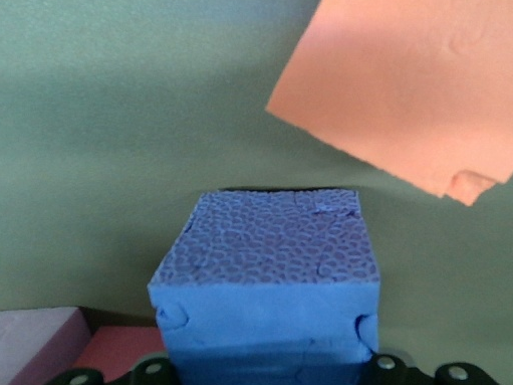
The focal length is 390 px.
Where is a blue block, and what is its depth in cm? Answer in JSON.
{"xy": [265, 287], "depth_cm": 9.7}
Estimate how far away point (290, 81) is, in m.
0.086
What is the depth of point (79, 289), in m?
0.186
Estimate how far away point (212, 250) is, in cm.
11.4
